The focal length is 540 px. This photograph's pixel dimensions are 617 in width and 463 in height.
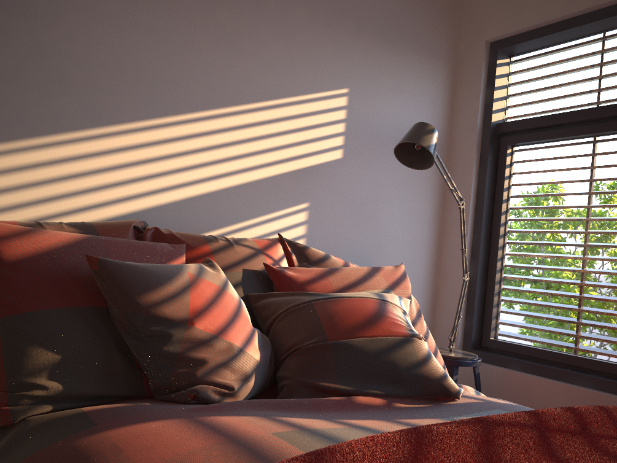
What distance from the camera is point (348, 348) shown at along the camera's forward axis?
167cm

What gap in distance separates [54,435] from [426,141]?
189 centimetres

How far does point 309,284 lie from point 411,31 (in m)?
1.87

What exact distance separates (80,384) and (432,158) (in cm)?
180

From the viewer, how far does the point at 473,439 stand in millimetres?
1001

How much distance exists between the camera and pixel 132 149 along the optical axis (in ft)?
7.48

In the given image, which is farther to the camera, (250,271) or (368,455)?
(250,271)

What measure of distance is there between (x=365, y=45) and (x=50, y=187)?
1.82 m

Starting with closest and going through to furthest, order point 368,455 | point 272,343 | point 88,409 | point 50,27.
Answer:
point 368,455 → point 88,409 → point 272,343 → point 50,27

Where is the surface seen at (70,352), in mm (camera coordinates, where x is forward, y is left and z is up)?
(1414, 624, -319)

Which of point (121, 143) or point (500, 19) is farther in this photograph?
point (500, 19)

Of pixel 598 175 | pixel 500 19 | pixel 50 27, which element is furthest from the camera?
pixel 500 19

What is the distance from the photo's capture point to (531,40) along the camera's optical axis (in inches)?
125

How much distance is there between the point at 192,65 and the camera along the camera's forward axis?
7.99 ft

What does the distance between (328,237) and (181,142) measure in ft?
3.06

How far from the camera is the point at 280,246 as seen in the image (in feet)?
8.07

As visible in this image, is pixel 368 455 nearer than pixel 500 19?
Yes

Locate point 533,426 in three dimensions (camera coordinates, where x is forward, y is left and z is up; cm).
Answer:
(112, -47, -41)

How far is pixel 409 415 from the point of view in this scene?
1.50m

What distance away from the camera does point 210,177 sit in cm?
249

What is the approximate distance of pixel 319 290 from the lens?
2155 mm

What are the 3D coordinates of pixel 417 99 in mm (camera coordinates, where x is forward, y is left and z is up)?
(3299, -650, 785)

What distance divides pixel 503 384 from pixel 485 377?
0.39 feet
